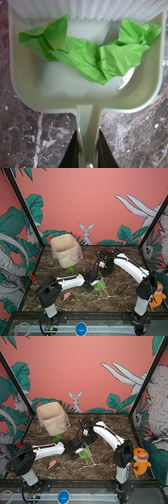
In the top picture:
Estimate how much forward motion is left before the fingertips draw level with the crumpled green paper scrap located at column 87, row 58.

2.3 cm along the approach axis.

